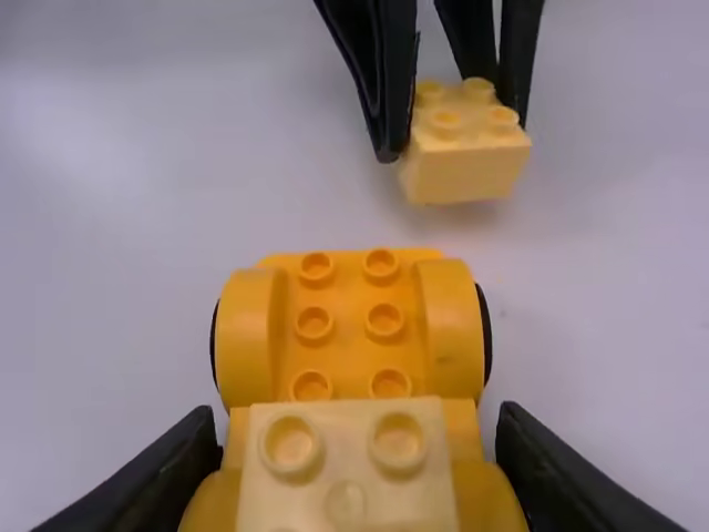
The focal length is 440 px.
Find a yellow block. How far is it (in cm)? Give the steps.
Pixel: (378, 324)
Edge pixels: (216, 331), (481, 322)
Size in the image = √((481 − 216)² + (331 − 322)²) = 265 px
Real size ≈ 5.4 cm
Distance from the camera = focal length × real size ÷ size in the image = 440 × 5.4 ÷ 265 = 9.0 cm
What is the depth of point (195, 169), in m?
0.171
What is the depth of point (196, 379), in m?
0.118
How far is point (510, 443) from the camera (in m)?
0.083
